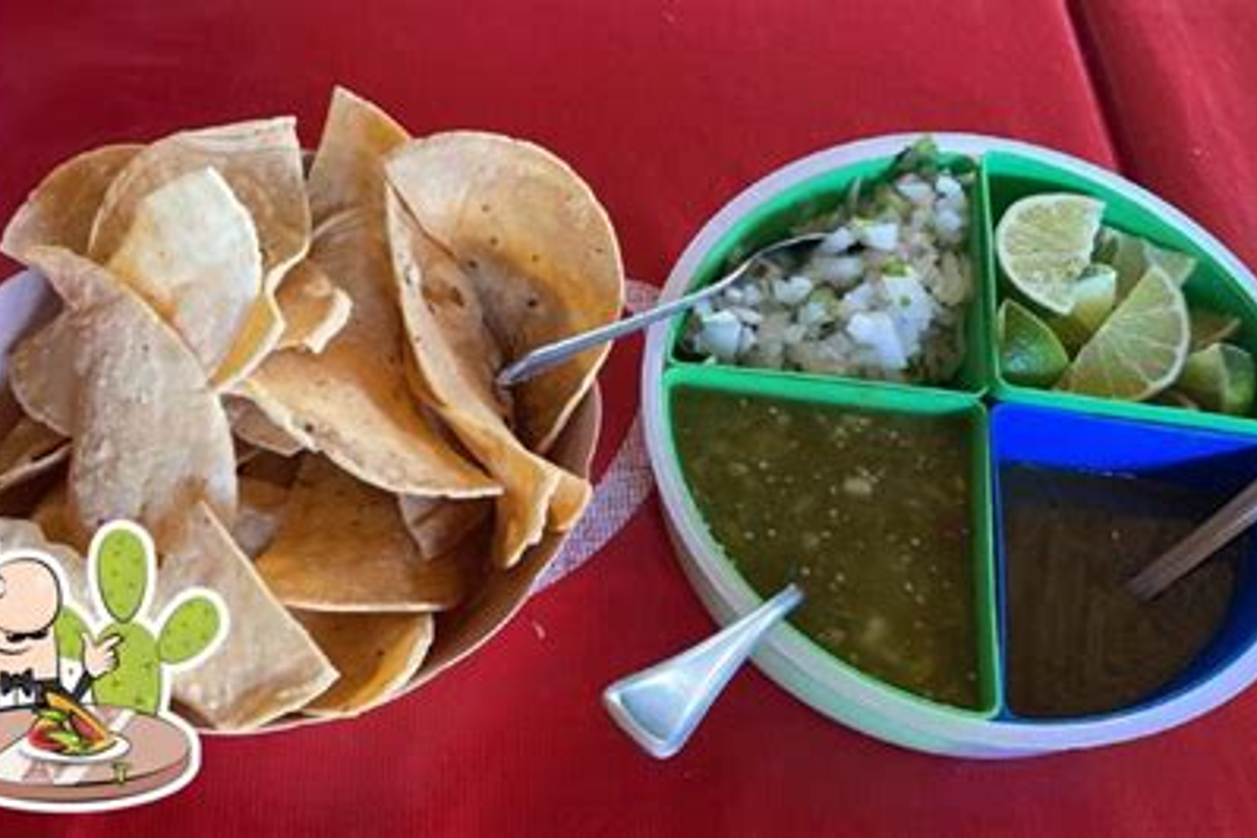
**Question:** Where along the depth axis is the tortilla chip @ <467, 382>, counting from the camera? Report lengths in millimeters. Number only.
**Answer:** 643

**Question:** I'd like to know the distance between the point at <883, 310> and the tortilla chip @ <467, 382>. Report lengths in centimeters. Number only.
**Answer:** 17

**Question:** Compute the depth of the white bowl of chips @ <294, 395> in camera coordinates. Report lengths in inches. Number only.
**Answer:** 24

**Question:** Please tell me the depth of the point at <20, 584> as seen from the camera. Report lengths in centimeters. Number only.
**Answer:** 51

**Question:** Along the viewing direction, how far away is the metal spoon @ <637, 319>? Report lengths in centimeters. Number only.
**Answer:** 65

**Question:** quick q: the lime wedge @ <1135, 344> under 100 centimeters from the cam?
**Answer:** Yes

